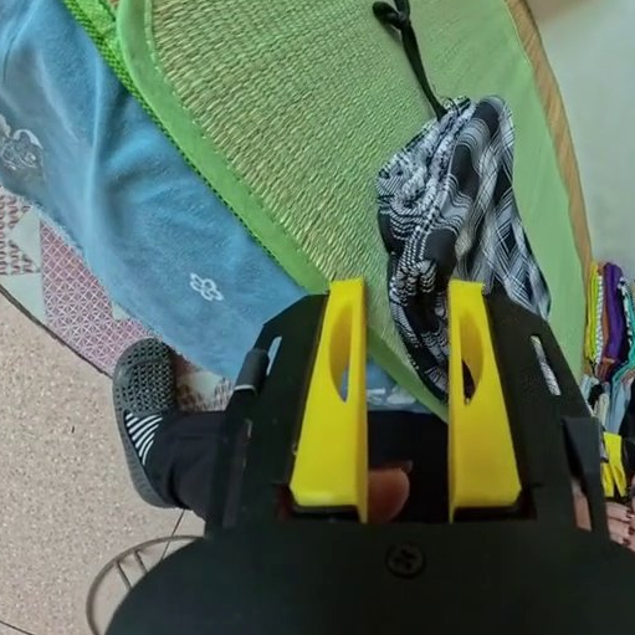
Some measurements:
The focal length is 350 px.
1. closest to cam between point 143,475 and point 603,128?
point 143,475
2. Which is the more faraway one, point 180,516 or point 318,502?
point 180,516
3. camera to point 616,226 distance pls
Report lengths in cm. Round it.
approx. 105 centimetres
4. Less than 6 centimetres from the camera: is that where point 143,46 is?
nope
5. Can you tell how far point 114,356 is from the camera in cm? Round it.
approx. 74 centimetres
